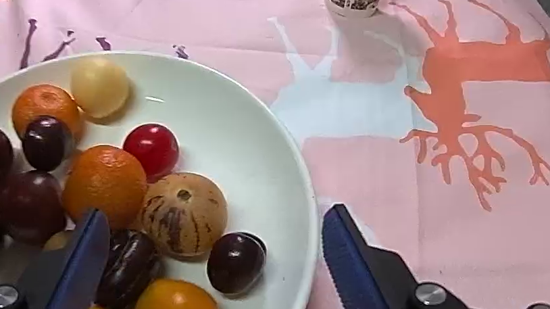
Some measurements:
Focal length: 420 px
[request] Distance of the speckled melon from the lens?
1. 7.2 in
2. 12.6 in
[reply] 1.
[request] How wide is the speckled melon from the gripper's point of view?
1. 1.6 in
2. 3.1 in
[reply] 1.
